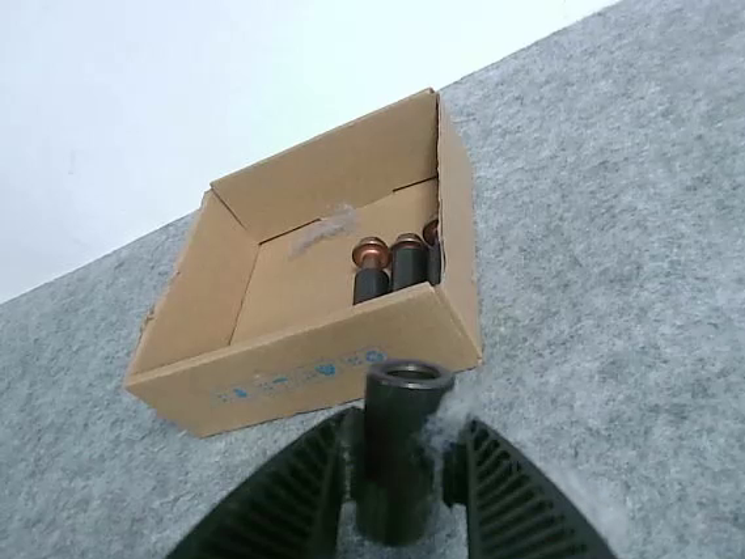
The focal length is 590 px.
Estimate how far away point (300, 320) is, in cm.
31.3
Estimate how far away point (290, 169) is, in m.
0.354
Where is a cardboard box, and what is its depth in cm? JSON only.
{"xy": [303, 372], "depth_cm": 24.2}
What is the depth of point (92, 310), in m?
0.440
